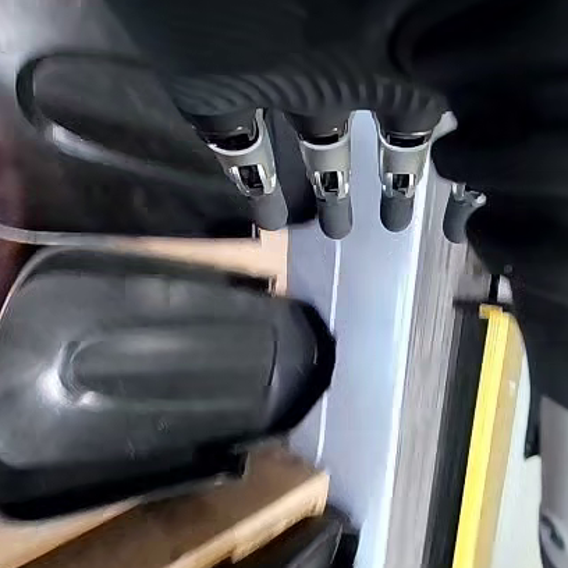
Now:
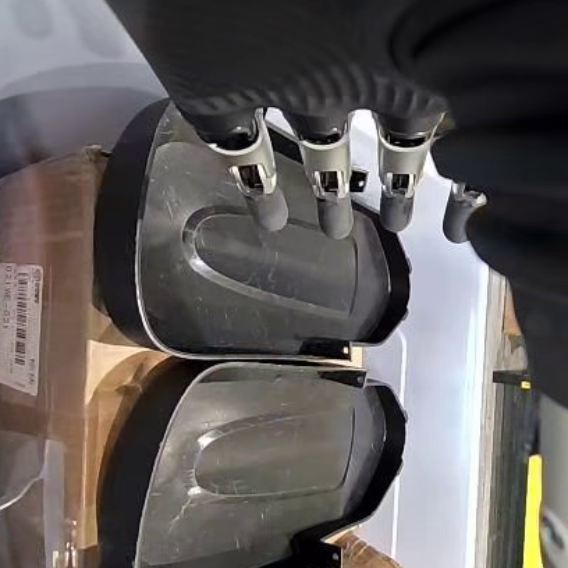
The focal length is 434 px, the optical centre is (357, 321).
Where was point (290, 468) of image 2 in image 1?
[195, 377]
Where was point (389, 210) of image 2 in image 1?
on the gripper
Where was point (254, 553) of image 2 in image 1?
[151, 459]
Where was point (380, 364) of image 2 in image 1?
[319, 279]
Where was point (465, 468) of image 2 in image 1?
[396, 390]
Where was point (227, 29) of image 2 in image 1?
on the gripper
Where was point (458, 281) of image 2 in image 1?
hidden
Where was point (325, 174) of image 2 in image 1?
on the gripper
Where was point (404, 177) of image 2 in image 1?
on the gripper
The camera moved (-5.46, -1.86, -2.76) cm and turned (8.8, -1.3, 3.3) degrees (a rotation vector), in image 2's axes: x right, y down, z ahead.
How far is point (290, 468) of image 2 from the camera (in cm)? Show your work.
In image 1: (195, 377)
Lens distortion: small
With the camera's turn undone = (195, 377) rotated by (-8.8, 1.3, -3.3) degrees = (206, 455)
Disparity in x = 206 - 290 = -84 px
Pixels from centre = 206 - 357 = -151 px
Depth = (focal length * move right - pixels from centre * move ahead) / disparity = (434 * (-5.46) - (-151) * (-2.76)) / (-84) = (-2369.64 - 416.76) / (-84) = -2786.4 / (-84) = 33.2 cm
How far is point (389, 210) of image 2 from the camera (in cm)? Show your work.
In image 1: it moves with the camera, so can't triangulate
Estimated depth: about 18.0 cm
